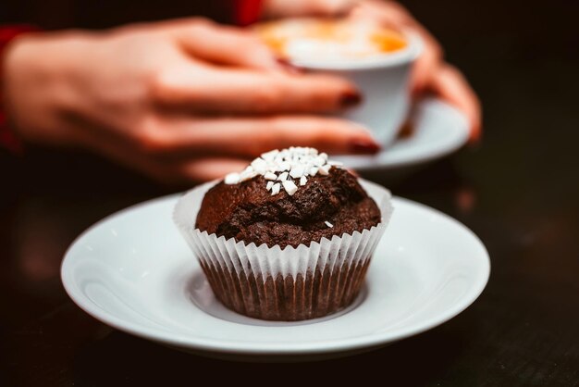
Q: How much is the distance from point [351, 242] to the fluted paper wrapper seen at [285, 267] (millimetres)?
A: 25 millimetres.
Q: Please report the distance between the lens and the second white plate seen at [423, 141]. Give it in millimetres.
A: 569 millimetres.
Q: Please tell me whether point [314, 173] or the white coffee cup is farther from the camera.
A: The white coffee cup.
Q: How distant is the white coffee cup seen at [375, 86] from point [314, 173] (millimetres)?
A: 148 millimetres.
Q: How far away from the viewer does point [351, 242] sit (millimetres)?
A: 398 millimetres.
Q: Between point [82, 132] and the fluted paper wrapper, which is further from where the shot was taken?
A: Point [82, 132].
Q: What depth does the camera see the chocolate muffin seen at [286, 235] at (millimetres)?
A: 395 millimetres.
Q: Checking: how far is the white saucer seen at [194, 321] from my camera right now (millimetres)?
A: 386 millimetres.
